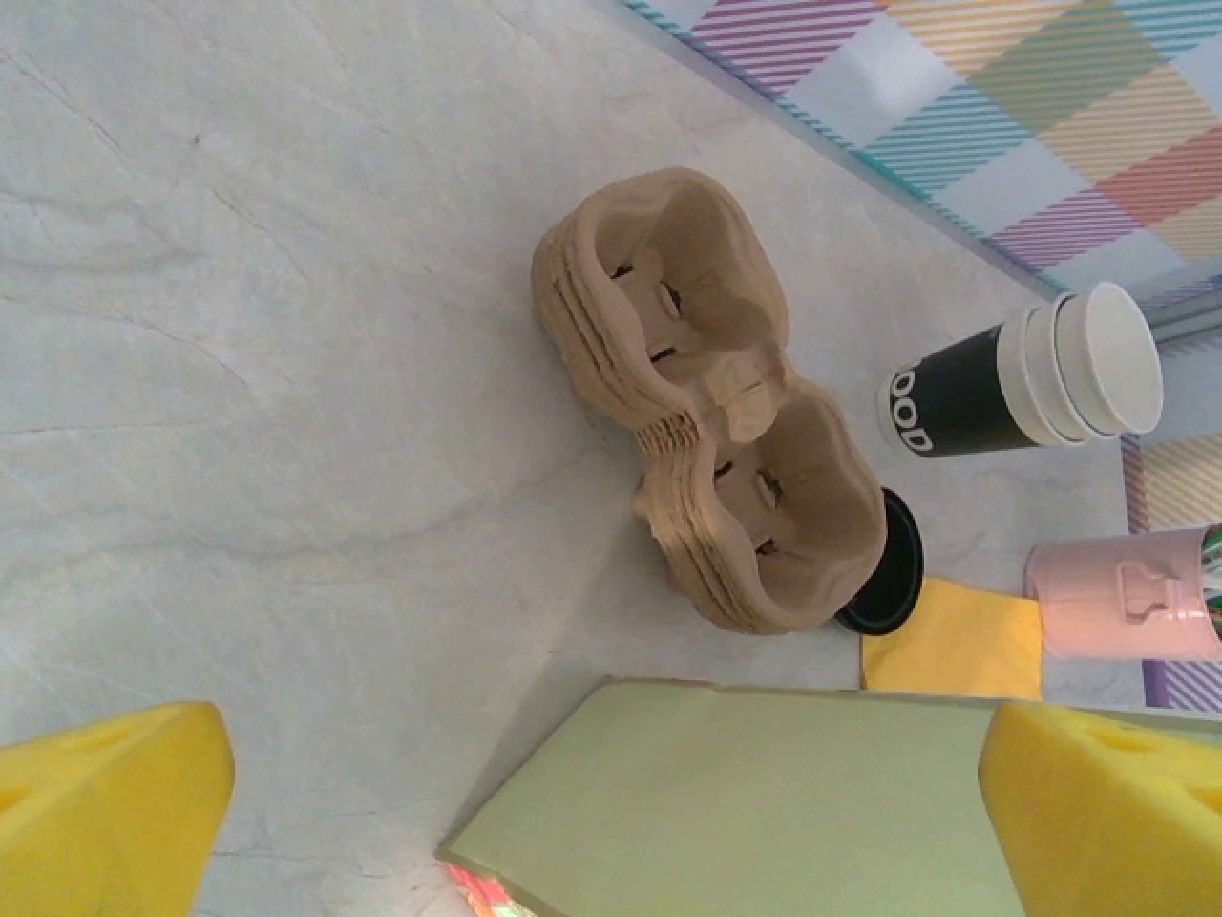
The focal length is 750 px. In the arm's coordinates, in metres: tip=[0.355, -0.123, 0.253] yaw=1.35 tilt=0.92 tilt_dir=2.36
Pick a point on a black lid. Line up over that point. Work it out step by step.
Black lid: at (884, 602)
Going straight down, the gripper lands at: (250, 703)
Offset right in the image ~ 0.346 m
Offset up in the image ~ 0.050 m
Image right, in the arm's axes = (cos(yaw), sin(yaw)) = (cos(1.35), sin(1.35)) = (0.219, 0.976)
Image up, in the arm's axes = (-sin(yaw), cos(yaw)) = (-0.976, 0.219)
Move = offset right * image right + offset up * image up = 0.346 * (0.219, 0.976) + 0.050 * (-0.976, 0.219) = (0.027, 0.349) m
Goal = tip + move = (0.355, -0.123) + (0.027, 0.349) = (0.382, 0.226) m
Length of the move = sqrt(0.027**2 + 0.349**2) = 0.350 m
Lined up to begin with (within 0.02 m)? 0.350 >= 0.02, so no
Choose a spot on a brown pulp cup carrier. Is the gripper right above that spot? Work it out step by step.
Brown pulp cup carrier: at (659, 300)
Going straight down, the gripper lands at: (250, 703)
Offset right in the image ~ 0.158 m
Offset up in the image ~ 0.187 m
Image right, in the arm's axes = (cos(yaw), sin(yaw)) = (cos(1.35), sin(1.35)) = (0.219, 0.976)
Image up, in the arm's axes = (-sin(yaw), cos(yaw)) = (-0.976, 0.219)
Move = offset right * image right + offset up * image up = 0.158 * (0.219, 0.976) + 0.187 * (-0.976, 0.219) = (-0.148, 0.195) m
Goal = tip + move = (0.355, -0.123) + (-0.148, 0.195) = (0.207, 0.072) m
Length of the move = sqrt((-0.148)**2 + 0.195**2) = 0.245 m
Lined up (within 0.02 m)? 0.245 >= 0.02, so no
